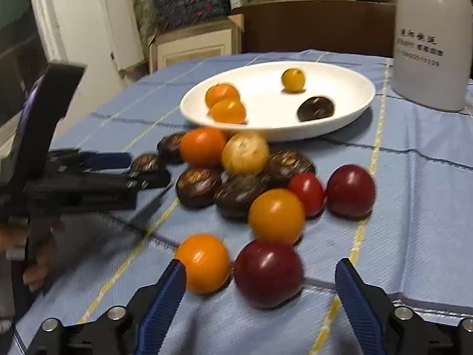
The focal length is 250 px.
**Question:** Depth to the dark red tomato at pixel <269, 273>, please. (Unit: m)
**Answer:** 0.124 m.

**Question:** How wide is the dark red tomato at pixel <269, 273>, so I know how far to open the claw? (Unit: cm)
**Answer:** 3.7 cm.

